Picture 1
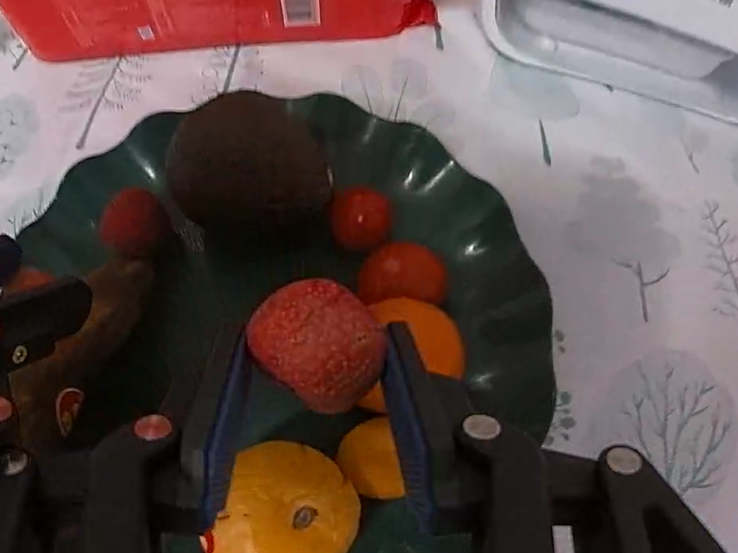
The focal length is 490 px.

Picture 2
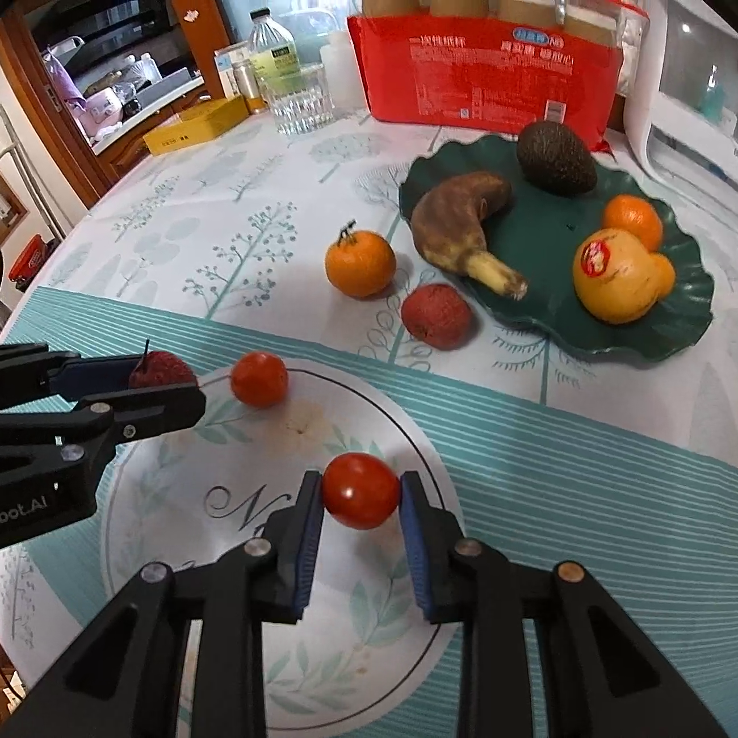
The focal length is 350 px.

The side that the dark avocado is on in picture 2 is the right.
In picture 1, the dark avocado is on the left.
